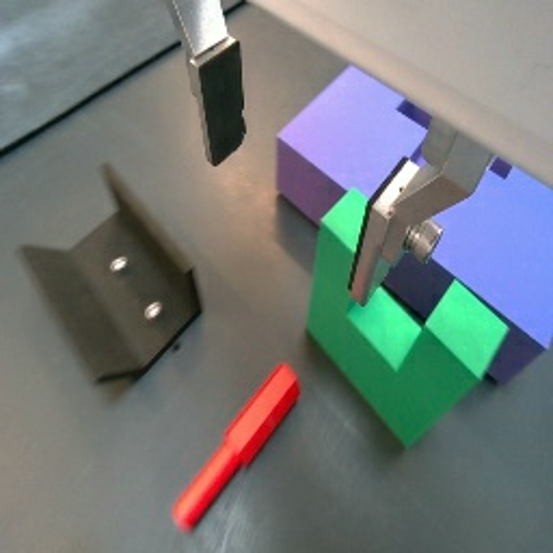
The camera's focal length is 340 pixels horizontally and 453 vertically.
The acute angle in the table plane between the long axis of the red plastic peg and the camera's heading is 43 deg.
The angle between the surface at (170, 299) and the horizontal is 1 deg.
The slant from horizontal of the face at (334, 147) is 1 deg.
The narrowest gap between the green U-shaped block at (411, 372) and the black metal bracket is 84 millimeters.
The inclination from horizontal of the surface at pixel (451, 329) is 1 deg.
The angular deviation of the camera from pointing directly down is 34 deg.
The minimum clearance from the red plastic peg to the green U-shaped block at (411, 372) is 32 millimeters.
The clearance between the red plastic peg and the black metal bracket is 71 millimeters.
